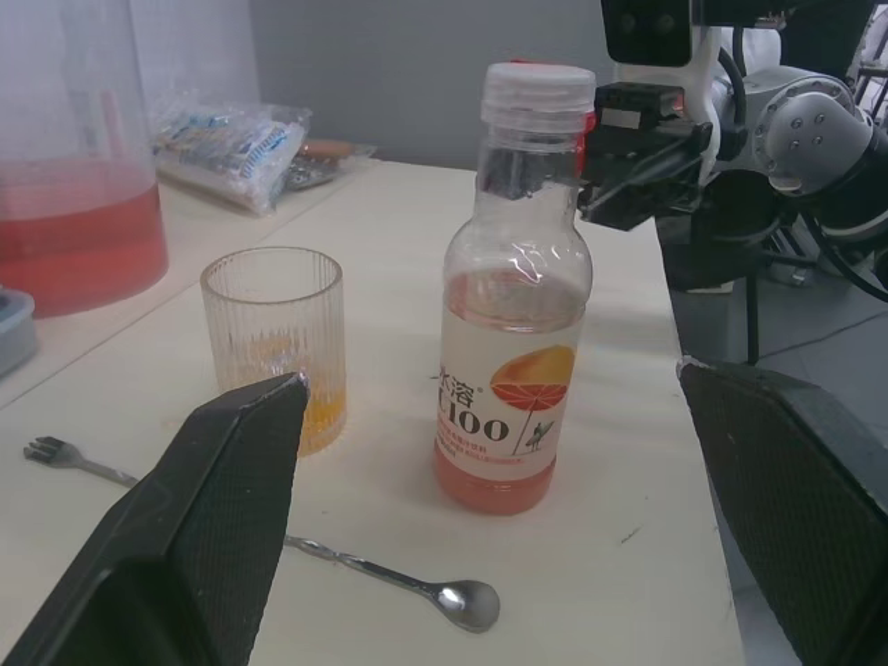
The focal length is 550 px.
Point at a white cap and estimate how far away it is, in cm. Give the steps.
Pixel: (529, 96)
Endpoints: (484, 93), (593, 102)
Span in pixels = √((593 − 484)² + (102 − 93)²) = 109 px
True span ≈ 3.9 cm
Distance = focal length × true span ÷ span in pixels = 550 × 3.9 ÷ 109 = 19.7 cm
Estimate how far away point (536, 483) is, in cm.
25.6
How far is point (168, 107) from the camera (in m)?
0.668
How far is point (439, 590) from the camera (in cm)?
22.3
